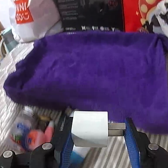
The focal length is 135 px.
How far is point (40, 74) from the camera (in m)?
0.307
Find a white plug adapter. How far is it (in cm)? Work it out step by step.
Pixel: (89, 128)
Opposite edges: (71, 129), (108, 129)
Span in pixels = 108 − 71 = 37 px
Real span ≈ 2.8 cm
Depth = focal length × real span / span in pixels = 135 × 2.8 / 37 = 10.2 cm
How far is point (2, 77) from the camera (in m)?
0.347
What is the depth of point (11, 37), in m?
0.490
